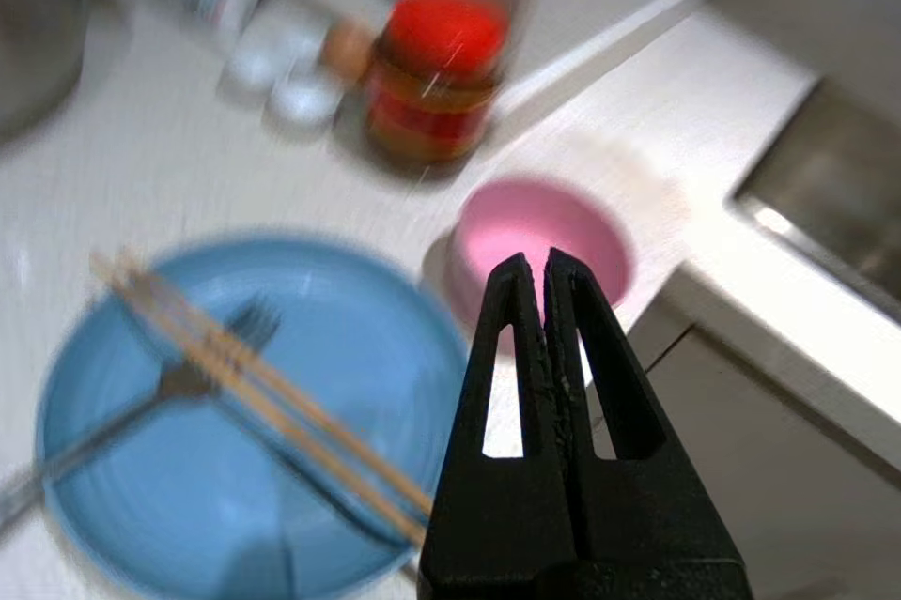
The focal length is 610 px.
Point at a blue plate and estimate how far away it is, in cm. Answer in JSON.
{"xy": [199, 511], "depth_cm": 27.8}
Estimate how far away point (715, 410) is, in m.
0.564
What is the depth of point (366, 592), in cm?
28.0
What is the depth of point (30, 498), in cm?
26.5
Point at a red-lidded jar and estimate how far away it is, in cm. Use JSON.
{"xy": [432, 74], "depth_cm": 38.9}
